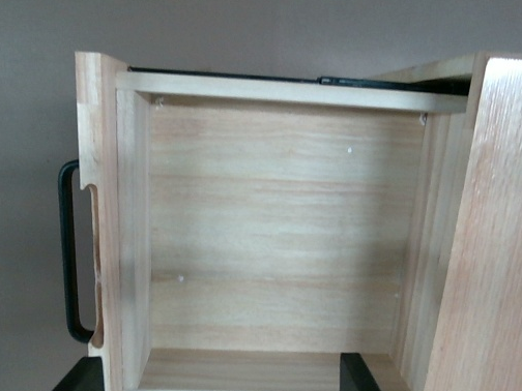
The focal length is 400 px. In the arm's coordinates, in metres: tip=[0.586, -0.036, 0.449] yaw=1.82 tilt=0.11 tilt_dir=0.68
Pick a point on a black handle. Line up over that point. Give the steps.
Black handle: at (79, 332)
Spot straight below the gripper: (224, 203)
Gap right in the picture ≈ -0.134 m
Gap up in the picture ≈ -0.104 m
Picture right, in the arm's axes = (cos(yaw), sin(yaw)) = (cos(1.82), sin(1.82)) = (-0.247, 0.969)
Picture up, in the arm's axes = (-sin(yaw), cos(yaw)) = (-0.969, -0.247)
Move = gap right × picture right + gap up × picture up = -0.134 × (-0.247, 0.969) + (-0.104) × (-0.969, -0.247) = (0.134, -0.104) m
New position = tip + move = (0.586, -0.036) + (0.134, -0.104) = (0.720, -0.140) m
Distance to move = √(0.134² + (-0.104)²) = 0.170 m
Already lined up (within 0.02 m)? 0.170 ≥ 0.02, so no
